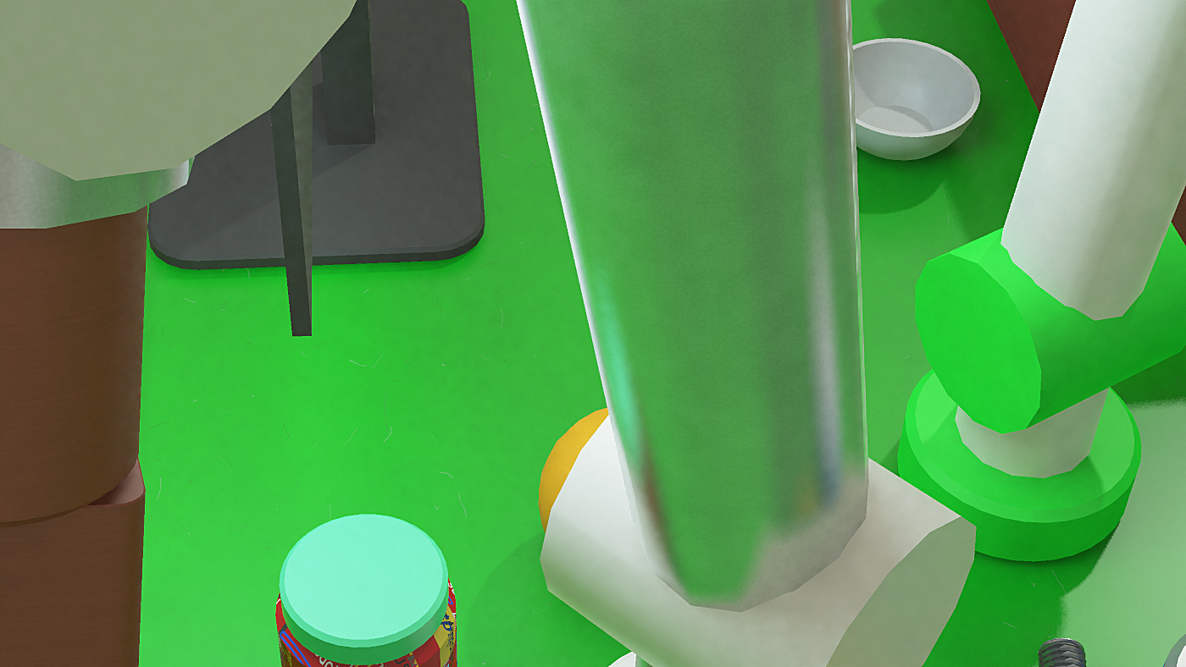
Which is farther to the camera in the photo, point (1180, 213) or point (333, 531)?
point (1180, 213)

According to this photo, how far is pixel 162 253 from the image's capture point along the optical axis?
1.074 meters

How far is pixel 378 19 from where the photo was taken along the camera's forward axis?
1.208m

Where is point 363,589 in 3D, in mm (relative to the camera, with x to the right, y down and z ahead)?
(-85, 96, 805)

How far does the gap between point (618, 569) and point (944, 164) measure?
49.4 centimetres

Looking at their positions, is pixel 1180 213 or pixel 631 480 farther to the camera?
pixel 1180 213

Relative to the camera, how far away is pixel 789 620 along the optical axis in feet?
2.264

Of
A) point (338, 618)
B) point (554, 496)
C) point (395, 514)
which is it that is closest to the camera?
point (338, 618)

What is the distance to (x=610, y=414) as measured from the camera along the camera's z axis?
660 mm

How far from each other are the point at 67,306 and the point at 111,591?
6.8cm

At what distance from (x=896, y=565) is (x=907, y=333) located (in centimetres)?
38.7

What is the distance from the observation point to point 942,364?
93.1cm

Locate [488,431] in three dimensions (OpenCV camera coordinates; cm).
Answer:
(-4.9, 4.6, 100.8)

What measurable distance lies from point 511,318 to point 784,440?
45.7 centimetres

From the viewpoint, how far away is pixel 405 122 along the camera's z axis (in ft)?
3.763

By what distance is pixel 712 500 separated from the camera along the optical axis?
2.102 ft

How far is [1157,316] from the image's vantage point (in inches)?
35.22
